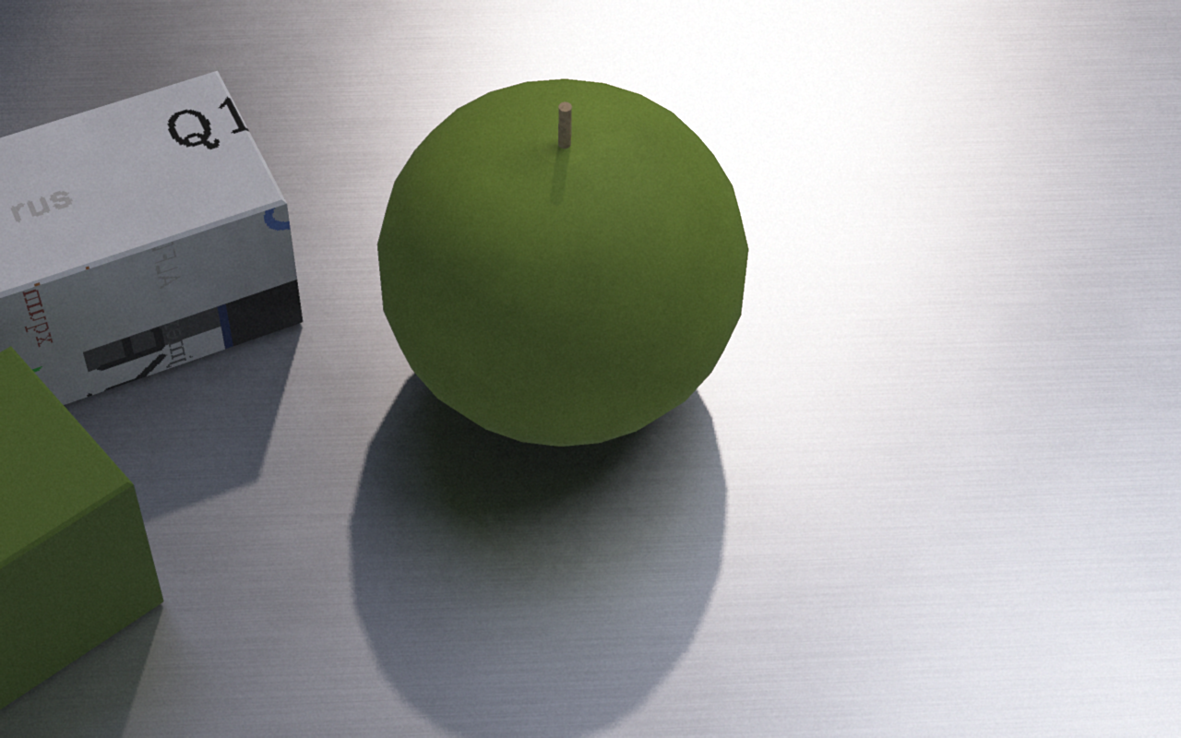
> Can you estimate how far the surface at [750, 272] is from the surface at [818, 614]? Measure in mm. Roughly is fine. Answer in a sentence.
I get 90 mm.
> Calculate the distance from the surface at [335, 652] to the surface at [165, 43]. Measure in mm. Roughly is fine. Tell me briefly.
Roughly 178 mm in a straight line.
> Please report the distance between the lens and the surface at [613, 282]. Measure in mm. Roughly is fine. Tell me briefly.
Close to 414 mm.
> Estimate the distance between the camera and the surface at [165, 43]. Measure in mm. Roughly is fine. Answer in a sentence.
The surface at [165, 43] sits about 536 mm away.
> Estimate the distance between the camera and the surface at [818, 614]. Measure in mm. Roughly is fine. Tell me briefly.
Looks like 440 mm.
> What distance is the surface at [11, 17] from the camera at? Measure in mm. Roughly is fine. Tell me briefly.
Approximately 541 mm.
